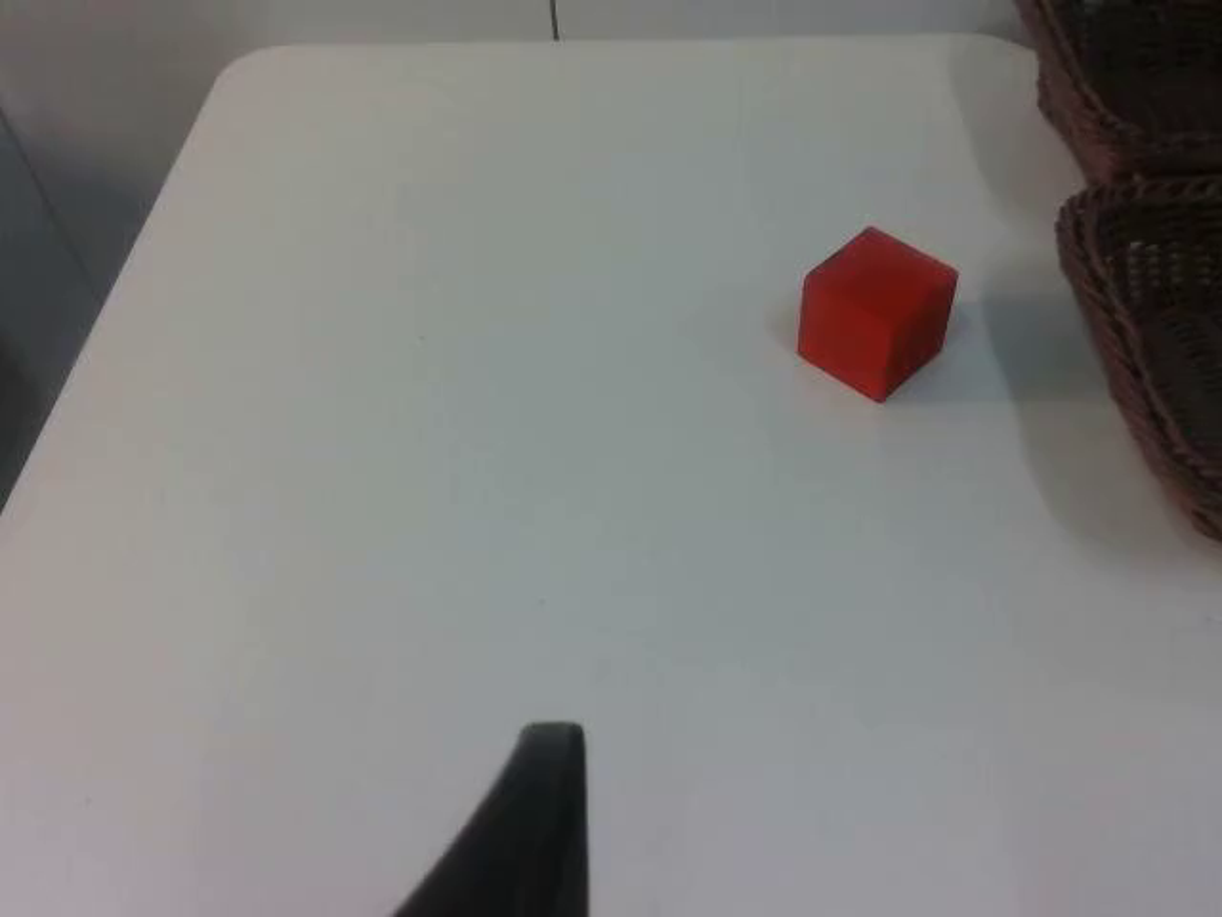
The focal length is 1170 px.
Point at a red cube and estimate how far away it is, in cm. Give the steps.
Position in the image: (877, 314)
Opposite edges: (838, 378), (908, 245)
Size in the image = sqrt((908 - 838)^2 + (378 - 245)^2) = 150 px
Actual size ≈ 6.7 cm
Depth = focal length * actual size / size in the image = 1170 * 6.7 / 150 = 52.3 cm
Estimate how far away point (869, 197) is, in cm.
64.0
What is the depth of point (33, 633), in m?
0.481
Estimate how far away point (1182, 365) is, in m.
0.526
